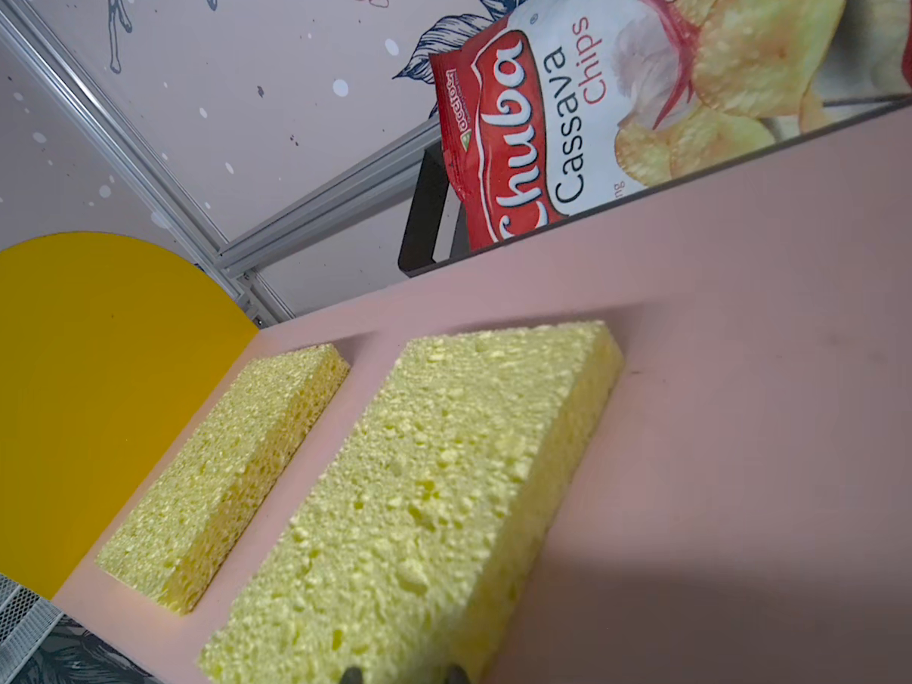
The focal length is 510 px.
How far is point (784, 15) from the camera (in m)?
0.23
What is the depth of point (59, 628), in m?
0.59
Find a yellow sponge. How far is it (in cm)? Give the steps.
Position in the image: (165, 552)
Edge pixels: (139, 590), (303, 350)
Size in the image = sqrt((303 - 139)**2 + (590 - 350)**2) = 291 px
Real size ~ 11.7 cm
Depth = focal length * real size / size in the image = 510 * 11.7 / 291 = 20.5 cm
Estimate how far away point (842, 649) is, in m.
0.08
